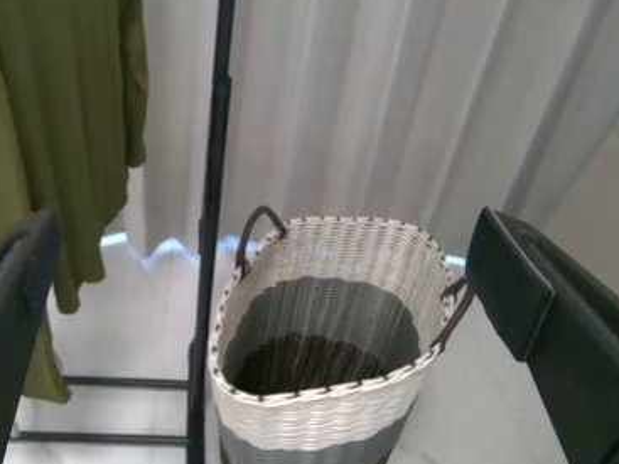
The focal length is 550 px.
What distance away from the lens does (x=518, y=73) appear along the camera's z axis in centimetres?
148.4

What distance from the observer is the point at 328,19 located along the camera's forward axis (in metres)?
1.30

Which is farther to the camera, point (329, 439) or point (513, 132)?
point (513, 132)

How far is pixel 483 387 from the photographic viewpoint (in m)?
1.40

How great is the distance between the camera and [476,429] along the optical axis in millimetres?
1294

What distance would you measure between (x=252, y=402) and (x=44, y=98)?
1.522 ft

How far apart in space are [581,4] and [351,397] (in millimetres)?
1181

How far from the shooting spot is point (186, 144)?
140.5cm

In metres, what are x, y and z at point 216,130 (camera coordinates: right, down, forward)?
(-0.132, -0.143, 0.766)

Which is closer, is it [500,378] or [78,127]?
[78,127]

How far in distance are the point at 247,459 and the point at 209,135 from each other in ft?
1.63

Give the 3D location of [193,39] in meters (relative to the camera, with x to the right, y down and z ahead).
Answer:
(-0.271, -0.447, 1.252)

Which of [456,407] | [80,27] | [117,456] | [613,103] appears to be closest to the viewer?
[80,27]

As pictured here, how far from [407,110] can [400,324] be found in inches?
23.02

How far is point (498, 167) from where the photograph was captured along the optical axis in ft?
5.42

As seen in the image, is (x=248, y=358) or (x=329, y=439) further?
(x=248, y=358)

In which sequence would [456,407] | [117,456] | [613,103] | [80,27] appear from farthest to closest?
[613,103]
[456,407]
[117,456]
[80,27]

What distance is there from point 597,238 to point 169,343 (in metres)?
1.06

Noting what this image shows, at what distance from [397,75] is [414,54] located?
5.9cm

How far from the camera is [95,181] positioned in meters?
0.80

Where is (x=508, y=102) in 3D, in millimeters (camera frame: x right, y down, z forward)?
(512, -339, 1527)

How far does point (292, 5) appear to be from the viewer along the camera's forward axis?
4.187ft

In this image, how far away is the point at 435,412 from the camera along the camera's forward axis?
130.6 centimetres
